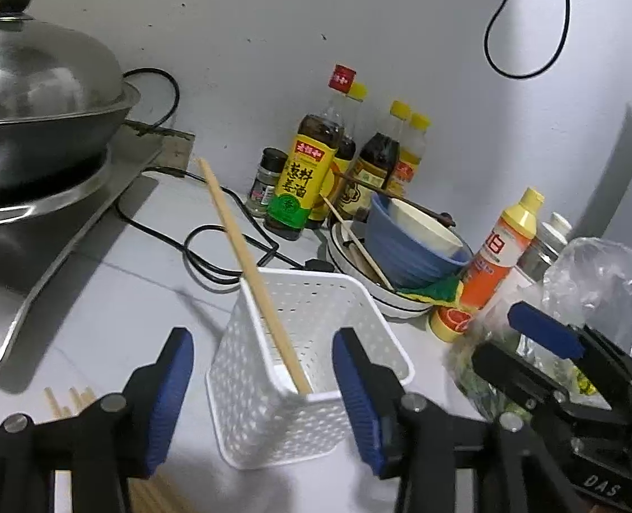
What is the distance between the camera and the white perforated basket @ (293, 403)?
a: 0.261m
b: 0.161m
b
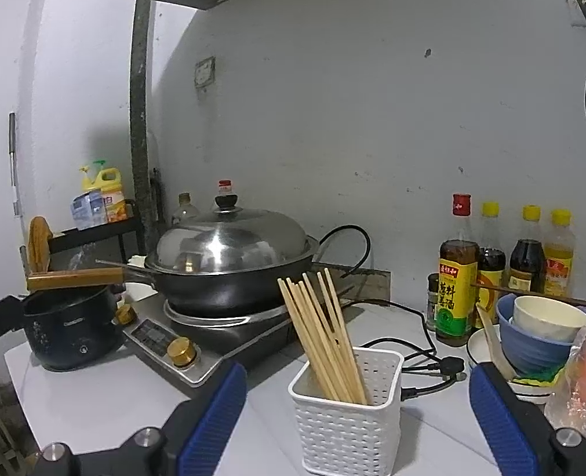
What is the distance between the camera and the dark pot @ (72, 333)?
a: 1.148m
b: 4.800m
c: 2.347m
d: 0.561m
d
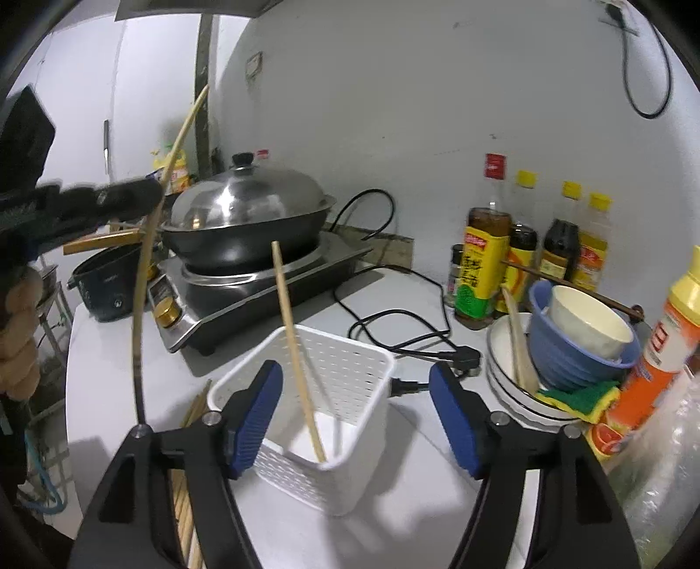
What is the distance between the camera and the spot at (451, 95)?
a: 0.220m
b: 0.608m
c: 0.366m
c
